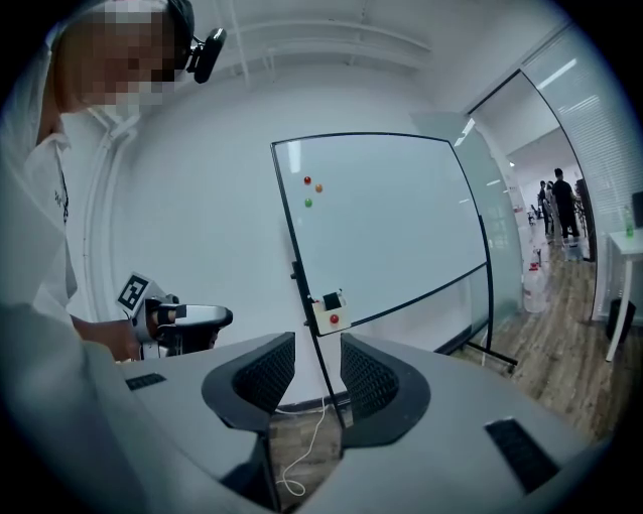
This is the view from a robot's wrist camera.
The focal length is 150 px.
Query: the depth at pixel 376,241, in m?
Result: 0.639 meters
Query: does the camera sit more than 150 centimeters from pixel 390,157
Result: no
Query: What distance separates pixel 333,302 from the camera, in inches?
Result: 20.6 inches
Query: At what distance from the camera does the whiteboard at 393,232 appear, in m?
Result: 0.651 meters
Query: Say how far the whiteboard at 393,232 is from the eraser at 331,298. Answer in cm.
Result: 41.1 centimeters
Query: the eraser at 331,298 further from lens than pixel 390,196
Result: no
